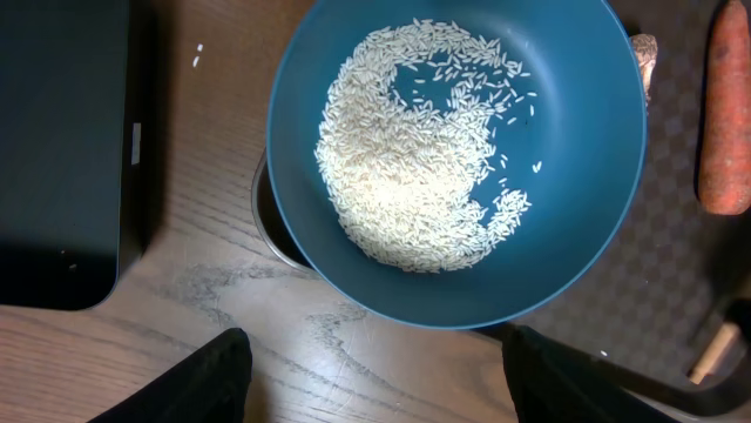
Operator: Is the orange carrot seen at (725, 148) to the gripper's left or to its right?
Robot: Right, that's it.
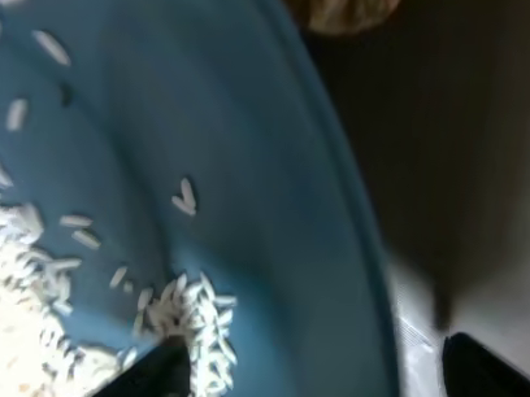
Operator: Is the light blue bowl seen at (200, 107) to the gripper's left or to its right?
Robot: Left, that's it.
